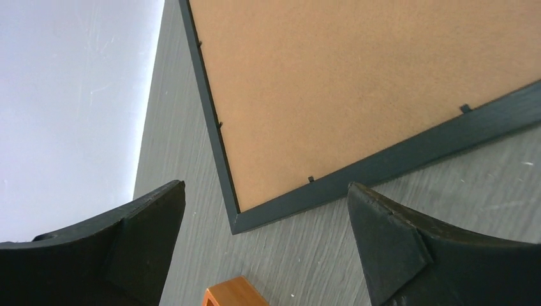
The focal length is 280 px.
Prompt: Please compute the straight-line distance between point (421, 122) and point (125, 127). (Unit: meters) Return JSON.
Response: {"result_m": 0.527}

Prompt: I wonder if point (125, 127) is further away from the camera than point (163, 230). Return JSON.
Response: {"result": true}

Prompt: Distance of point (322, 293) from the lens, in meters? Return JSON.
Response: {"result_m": 0.238}

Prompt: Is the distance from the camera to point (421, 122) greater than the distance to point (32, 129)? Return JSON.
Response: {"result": false}

